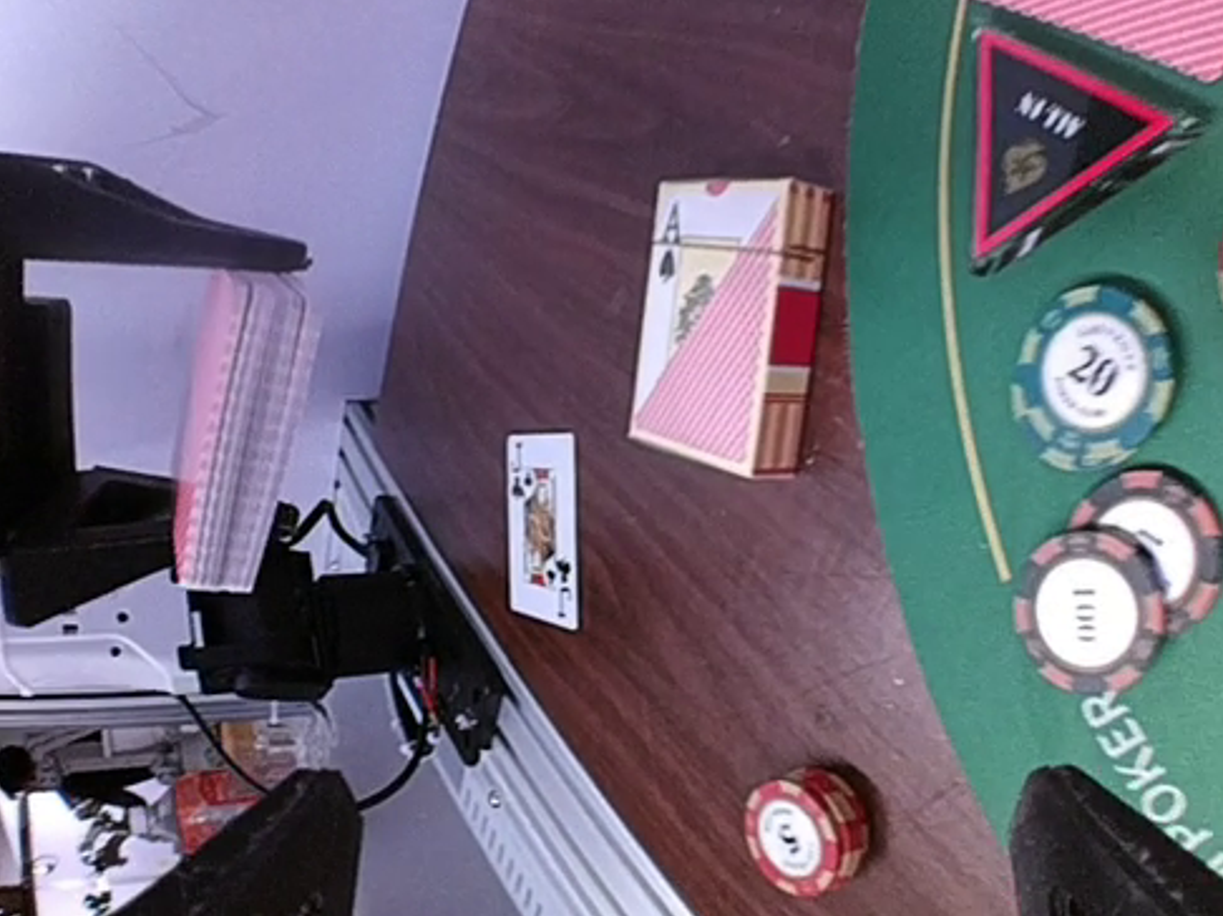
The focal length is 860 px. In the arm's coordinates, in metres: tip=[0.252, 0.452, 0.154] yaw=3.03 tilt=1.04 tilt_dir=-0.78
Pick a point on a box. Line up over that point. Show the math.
Box: pixel (736, 245)
Going straight down, the gripper lands at: (1134, 659)
Gap right in the image: about -0.113 m
Gap up in the image: about 0.120 m
Image right, in the arm's axes = (cos(yaw), sin(yaw)) = (cos(3.03), sin(3.03)) = (-0.994, 0.111)
Image up, in the arm's axes = (-sin(yaw), cos(yaw)) = (-0.111, -0.994)
Move = gap right * image right + gap up * image up = -0.113 * (-0.994, 0.111) + 0.120 * (-0.111, -0.994) = (0.099, -0.132) m
Goal = tip + move = (0.252, 0.452) + (0.099, -0.132) = (0.351, 0.320) m
Distance to move = sqrt(0.099^2 + (-0.132)^2) = 0.165 m
Lined up before the move (within 0.02 m)? 0.165 >= 0.02, so no
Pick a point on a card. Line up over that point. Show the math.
Card: pixel (544, 559)
Going straight down, the gripper lands at: (1134, 659)
Gap right in the image: about -0.278 m
Gap up in the image: about 0.014 m
Image right, in the arm's axes = (cos(yaw), sin(yaw)) = (cos(3.03), sin(3.03)) = (-0.994, 0.111)
Image up, in the arm's axes = (-sin(yaw), cos(yaw)) = (-0.111, -0.994)
Move = gap right * image right + gap up * image up = -0.278 * (-0.994, 0.111) + 0.014 * (-0.111, -0.994) = (0.275, -0.045) m
Goal = tip + move = (0.252, 0.452) + (0.275, -0.045) = (0.527, 0.407) m
Distance to move = sqrt(0.275^2 + (-0.045)^2) = 0.279 m
Lined up before the move (within 0.02 m)? 0.279 >= 0.02, so no
